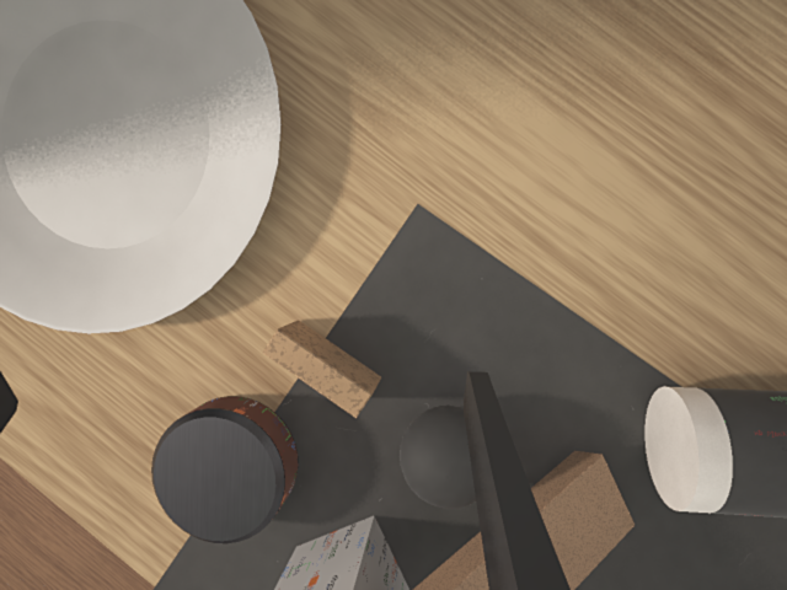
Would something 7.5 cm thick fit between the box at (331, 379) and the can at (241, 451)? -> no
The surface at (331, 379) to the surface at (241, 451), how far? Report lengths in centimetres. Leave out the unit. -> 7.3
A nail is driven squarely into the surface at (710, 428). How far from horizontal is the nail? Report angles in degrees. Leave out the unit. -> 52
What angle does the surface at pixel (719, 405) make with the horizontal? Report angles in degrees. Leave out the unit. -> 63
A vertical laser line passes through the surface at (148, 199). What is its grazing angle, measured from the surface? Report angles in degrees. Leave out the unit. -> 90
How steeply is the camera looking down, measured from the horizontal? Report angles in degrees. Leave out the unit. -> 82
